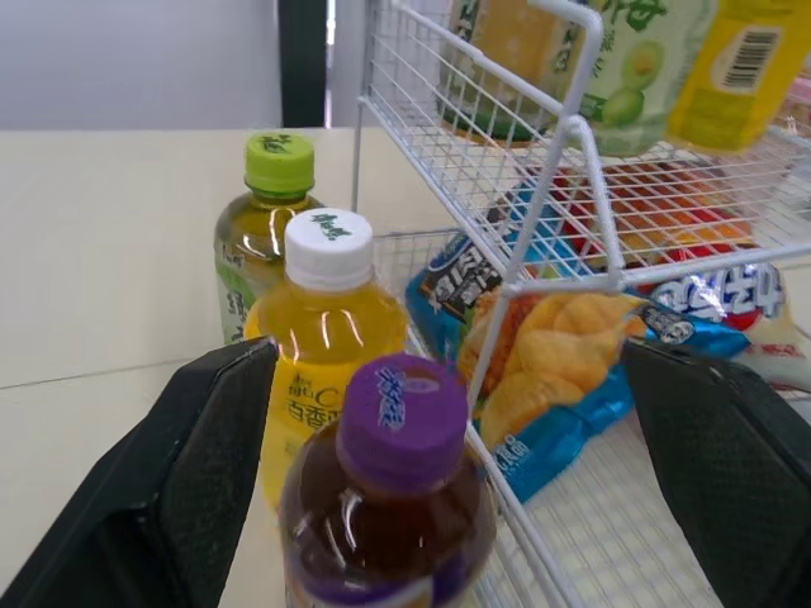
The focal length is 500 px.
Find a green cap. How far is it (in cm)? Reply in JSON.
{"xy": [280, 158], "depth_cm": 21.0}
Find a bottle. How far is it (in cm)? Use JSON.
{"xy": [387, 513], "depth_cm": 12.0}
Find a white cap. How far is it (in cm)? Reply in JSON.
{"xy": [327, 241], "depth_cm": 16.1}
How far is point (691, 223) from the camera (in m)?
0.304
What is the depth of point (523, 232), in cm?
14.9
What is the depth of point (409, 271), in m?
0.398
